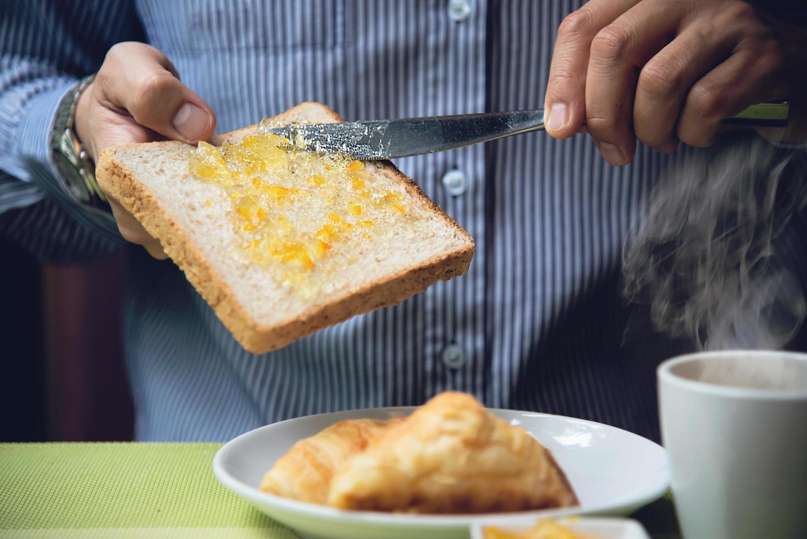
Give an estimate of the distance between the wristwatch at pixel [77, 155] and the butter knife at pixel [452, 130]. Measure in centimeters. ~17.8 centimeters
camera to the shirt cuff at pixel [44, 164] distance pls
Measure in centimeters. ~45.0 centimeters
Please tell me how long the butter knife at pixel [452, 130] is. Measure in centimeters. ~20.5 centimeters
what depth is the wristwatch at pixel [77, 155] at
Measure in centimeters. ~43.7 centimeters
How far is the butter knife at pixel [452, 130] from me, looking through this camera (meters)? ~0.376 meters
